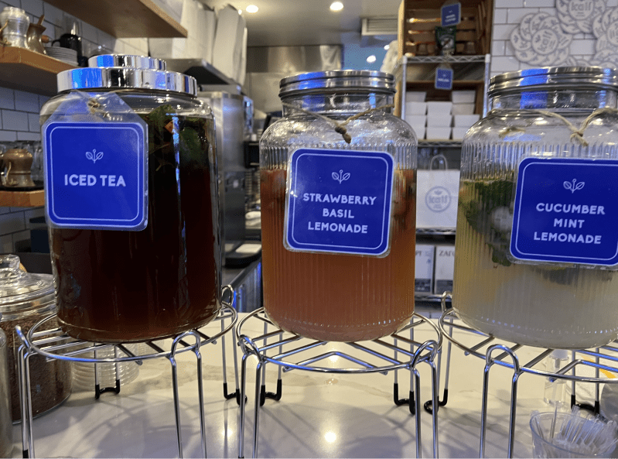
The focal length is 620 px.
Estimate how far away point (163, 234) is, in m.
0.682
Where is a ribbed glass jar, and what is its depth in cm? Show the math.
Pixel: (332, 275)
Edge pixels: (339, 70), (339, 340)
Apparent size = 340 − 70 = 270 px
True size ≈ 30.7 cm
Distance = focal length × true size ÷ apparent size = 620 × 30.7 ÷ 270 = 70.5 cm
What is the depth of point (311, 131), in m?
0.702
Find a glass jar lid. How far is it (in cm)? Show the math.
Pixel: (125, 76)
Edge pixels: (60, 73), (195, 80)
Apparent size = √((195 − 60)² + (80 − 73)²) = 135 px
True size ≈ 14.6 cm
Distance = focal length × true size ÷ apparent size = 620 × 14.6 ÷ 135 = 67.1 cm
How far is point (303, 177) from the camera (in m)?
0.679
